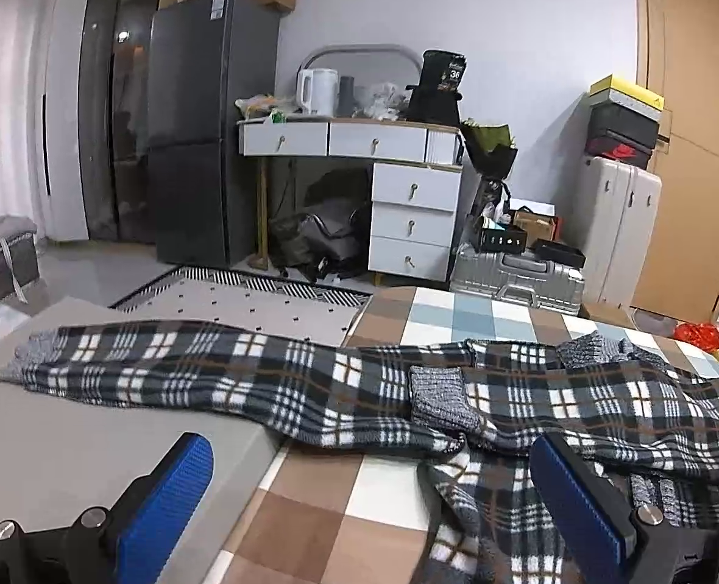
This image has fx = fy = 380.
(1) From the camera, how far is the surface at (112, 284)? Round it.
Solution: 1.5 m
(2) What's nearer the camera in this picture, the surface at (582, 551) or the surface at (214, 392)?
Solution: The surface at (582, 551)
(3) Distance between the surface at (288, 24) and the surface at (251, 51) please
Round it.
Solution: 0.4 m
